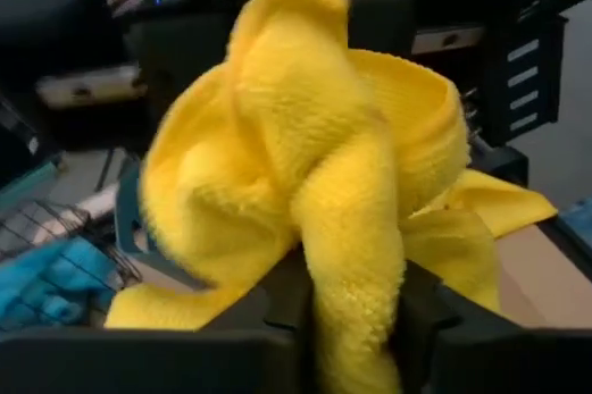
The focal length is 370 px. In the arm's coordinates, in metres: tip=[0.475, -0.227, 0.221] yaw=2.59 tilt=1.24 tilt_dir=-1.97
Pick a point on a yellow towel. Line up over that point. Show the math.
Yellow towel: at (308, 152)
Where the gripper would land: (338, 259)
Gap right in the picture ≈ 0.007 m, ignoring height (the point only appears left of the landing spot because of the viewpoint)
Gap up in the picture ≈ -0.002 m
Picture right, in the arm's axes = (cos(yaw), sin(yaw)) = (cos(2.59), sin(2.59)) = (-0.852, 0.524)
Picture up, in the arm's axes = (-sin(yaw), cos(yaw)) = (-0.524, -0.852)
Move = gap right * picture right + gap up * picture up = 0.007 * (-0.852, 0.524) + (-0.002) * (-0.524, -0.852) = (-0.005, 0.005) m
Target = tip + move = (0.475, -0.227) + (-0.005, 0.005) = (0.470, -0.222) m
Distance to move = sqrt((-0.005)^2 + 0.005^2) = 0.007 m
Lined up already (within 0.02 m)? 0.007 < 0.02, so yes
